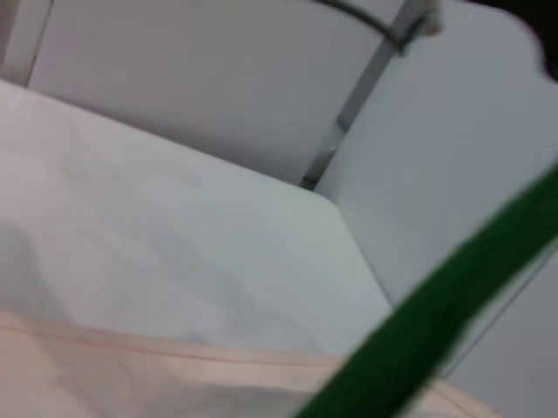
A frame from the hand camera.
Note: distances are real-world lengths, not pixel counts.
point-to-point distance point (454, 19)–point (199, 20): 29.8 centimetres
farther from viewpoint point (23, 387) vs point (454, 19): point (454, 19)
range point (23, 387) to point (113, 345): 6.5 centimetres
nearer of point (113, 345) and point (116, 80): point (113, 345)
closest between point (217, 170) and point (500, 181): point (500, 181)
